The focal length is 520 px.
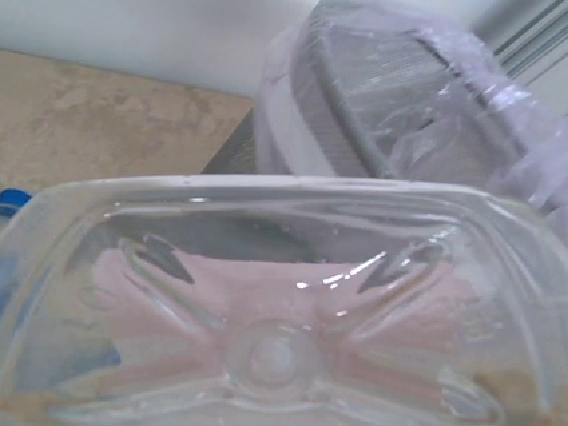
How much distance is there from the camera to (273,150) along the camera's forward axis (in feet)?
1.033

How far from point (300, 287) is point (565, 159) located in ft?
1.061

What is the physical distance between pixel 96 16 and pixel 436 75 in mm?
362

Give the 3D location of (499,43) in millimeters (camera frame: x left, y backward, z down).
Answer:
(-332, -814, -262)

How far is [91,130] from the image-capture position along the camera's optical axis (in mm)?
538

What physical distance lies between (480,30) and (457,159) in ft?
1.483

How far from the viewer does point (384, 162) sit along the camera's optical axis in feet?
0.875

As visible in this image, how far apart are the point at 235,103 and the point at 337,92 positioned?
47.7cm

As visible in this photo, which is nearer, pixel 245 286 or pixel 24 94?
pixel 245 286

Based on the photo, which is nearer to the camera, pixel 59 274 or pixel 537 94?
pixel 59 274

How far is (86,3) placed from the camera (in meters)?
0.538

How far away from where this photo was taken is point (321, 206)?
174 mm

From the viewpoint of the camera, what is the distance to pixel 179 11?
0.596 meters

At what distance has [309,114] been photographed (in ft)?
0.951

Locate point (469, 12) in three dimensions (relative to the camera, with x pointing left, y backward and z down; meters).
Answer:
(-0.285, -0.809, -0.307)

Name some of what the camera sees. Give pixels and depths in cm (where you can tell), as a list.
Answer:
- clear plastic bottle (278, 355)
- bin (405, 102): 47.7 cm

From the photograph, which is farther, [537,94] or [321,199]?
[537,94]

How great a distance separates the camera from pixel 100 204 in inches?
6.49
